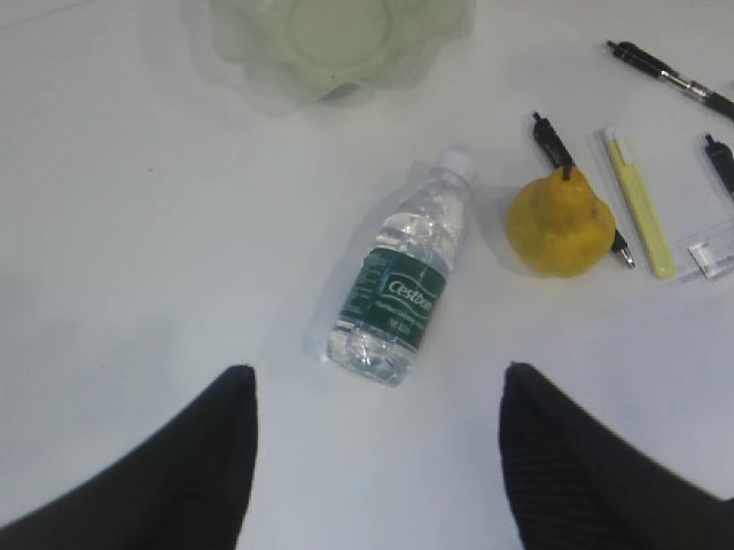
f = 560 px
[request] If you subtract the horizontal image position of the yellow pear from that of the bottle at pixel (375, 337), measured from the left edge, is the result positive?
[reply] no
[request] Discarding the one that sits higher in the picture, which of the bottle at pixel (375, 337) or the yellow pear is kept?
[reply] the bottle
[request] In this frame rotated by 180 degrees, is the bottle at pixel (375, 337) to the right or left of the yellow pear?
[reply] right
